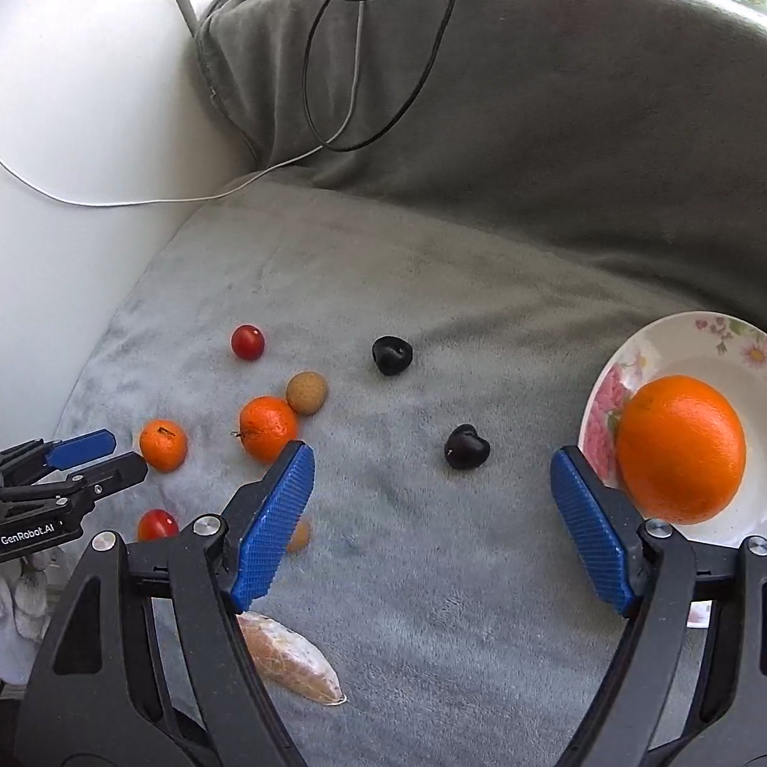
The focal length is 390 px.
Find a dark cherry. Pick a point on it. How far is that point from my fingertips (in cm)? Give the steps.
Where the fingertips would meet: pixel (431, 454), depth: about 12.9 cm
Dark cherry: pixel (466, 448), depth: about 19.6 cm
Forward = object depth - fingertip depth = 19.6 - 12.9 = 6.7 cm
Right of the fingertips: about 1.9 cm
Down from the fingertips: about 1.6 cm
Total distance = sqrt(forward^2 + right^2 + down^2) = sqrt(6.7^2 + 1.9^2 + 1.6^2) = 7.1 cm
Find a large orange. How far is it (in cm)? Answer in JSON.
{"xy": [678, 445], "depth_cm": 13.7}
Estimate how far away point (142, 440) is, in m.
0.211
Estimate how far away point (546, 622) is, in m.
0.158
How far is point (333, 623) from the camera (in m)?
0.170
